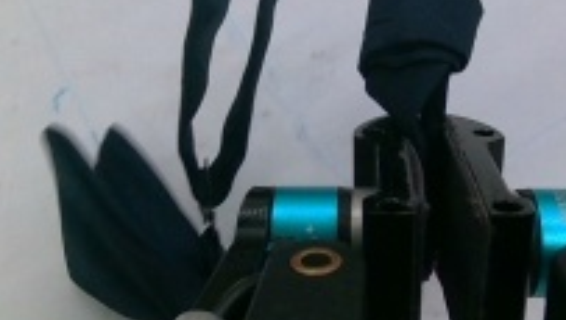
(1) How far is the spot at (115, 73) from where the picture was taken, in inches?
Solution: 8.0
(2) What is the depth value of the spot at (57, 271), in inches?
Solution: 6.9
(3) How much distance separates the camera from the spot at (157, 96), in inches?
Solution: 7.8
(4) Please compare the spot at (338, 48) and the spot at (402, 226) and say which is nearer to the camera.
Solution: spot at (402, 226)
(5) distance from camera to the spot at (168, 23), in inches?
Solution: 8.2
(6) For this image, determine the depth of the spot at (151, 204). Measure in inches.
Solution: 7.1
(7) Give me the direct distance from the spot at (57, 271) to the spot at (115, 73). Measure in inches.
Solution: 2.6
